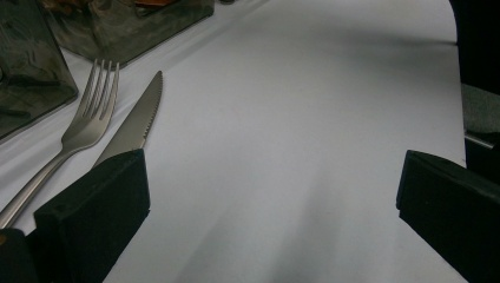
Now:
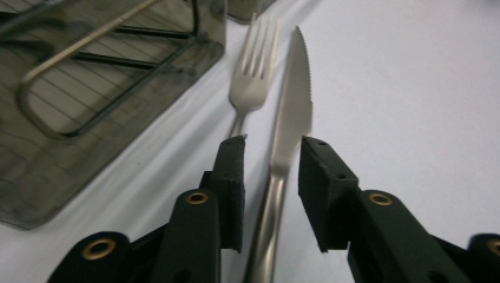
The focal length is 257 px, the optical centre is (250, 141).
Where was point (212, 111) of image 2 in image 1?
[38, 151]
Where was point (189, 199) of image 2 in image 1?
on the gripper
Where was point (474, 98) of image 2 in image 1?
[320, 131]
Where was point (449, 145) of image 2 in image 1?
[281, 177]
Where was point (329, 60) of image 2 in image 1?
[183, 101]
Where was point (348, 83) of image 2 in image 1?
[194, 120]
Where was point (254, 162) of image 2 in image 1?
hidden
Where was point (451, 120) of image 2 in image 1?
[290, 153]
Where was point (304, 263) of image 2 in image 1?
out of view
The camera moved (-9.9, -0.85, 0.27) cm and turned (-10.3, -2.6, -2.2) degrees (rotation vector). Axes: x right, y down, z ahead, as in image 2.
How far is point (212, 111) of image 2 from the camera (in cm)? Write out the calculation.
Match in image 1: (38, 151)
Lens distortion: small
Without the rotation = (38, 151) rotated by (10.3, 2.6, 2.2) degrees = (55, 97)
Shift in x = 55 - 212 = -157 px
Pixels from centre = 55 - 250 = -195 px
Depth = (focal length × move right - pixels from centre × move ahead) / shift = (257 × (-9.9) - (-195) × 0.27) / (-157) = (-2544.3 - (-52.65)) / (-157) = -2491.65 / (-157) = 15.9 cm
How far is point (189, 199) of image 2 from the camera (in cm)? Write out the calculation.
Match in image 1: it moves with the camera, so can't triangulate
Depth ≈ 7.0 cm
